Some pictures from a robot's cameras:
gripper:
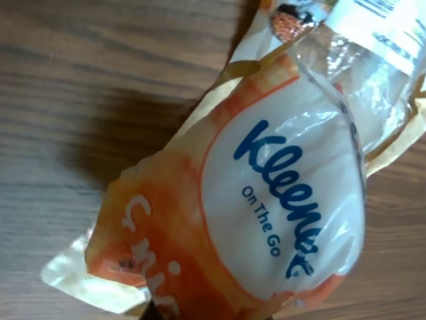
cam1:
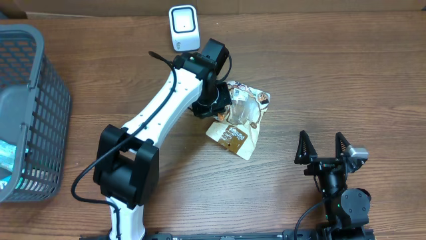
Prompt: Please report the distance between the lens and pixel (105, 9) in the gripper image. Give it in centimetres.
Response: ~14.5 cm

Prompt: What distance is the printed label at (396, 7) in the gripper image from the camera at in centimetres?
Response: ~12.7 cm

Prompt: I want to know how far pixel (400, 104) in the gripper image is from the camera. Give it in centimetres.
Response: ~15.7 cm

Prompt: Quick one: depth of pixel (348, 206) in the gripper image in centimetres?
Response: ~7.0 cm

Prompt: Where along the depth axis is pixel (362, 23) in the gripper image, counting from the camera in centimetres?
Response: ~12.9 cm

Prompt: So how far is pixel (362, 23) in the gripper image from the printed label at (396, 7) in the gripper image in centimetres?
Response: ~1.2 cm

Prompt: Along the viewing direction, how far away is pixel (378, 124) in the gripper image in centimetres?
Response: ~15.7 cm

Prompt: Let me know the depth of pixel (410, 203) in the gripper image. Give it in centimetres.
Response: ~24.7 cm

